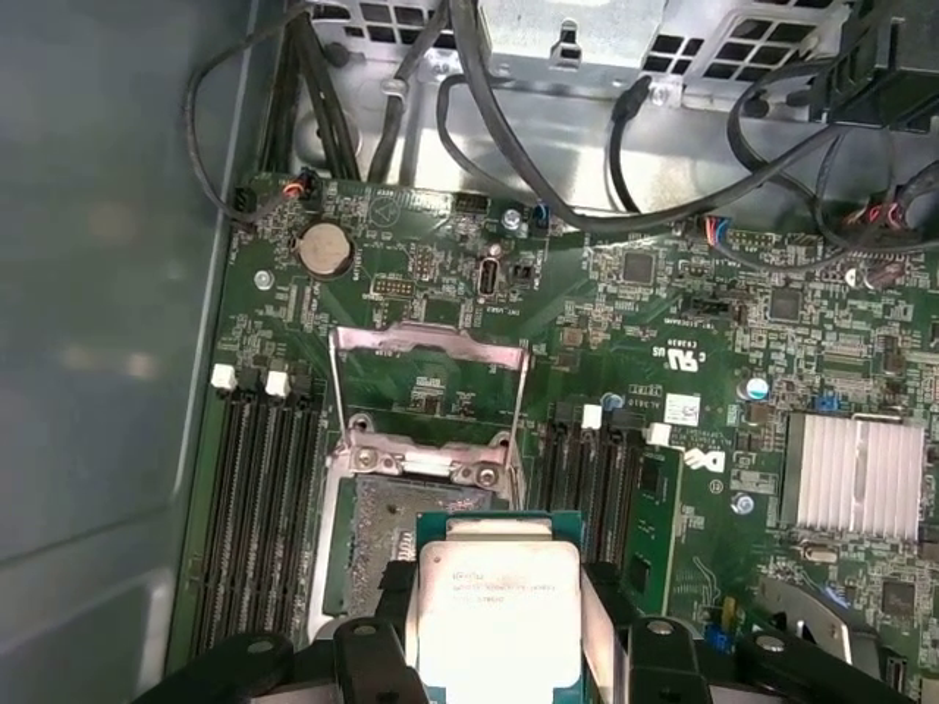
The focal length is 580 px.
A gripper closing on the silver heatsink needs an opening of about 4.7 cm.
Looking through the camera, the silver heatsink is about 21.2 cm away.
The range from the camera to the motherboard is 22.3 cm.
